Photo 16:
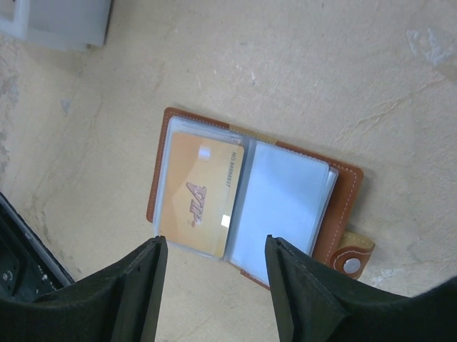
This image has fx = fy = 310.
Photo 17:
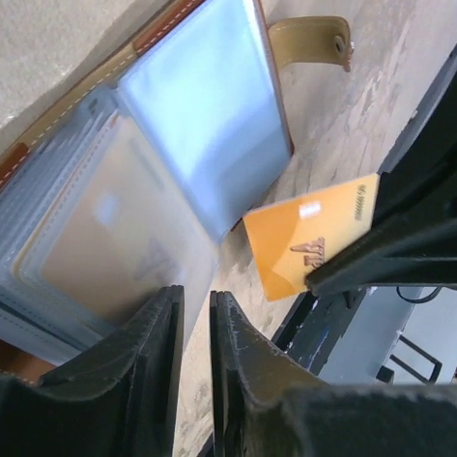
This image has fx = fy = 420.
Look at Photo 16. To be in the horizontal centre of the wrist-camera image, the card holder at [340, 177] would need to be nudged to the left.
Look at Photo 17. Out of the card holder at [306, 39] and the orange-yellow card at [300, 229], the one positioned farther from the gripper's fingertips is the card holder.
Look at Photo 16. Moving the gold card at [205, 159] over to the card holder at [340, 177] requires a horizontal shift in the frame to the right.
